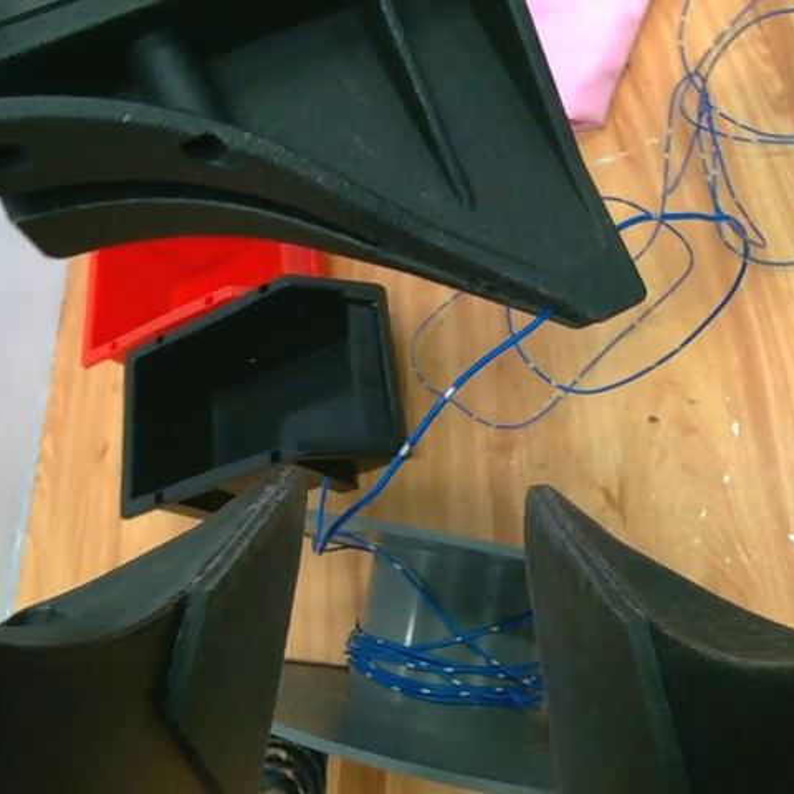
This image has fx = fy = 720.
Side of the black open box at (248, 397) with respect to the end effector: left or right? left
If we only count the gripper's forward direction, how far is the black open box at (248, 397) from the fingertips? about 25.8 centimeters
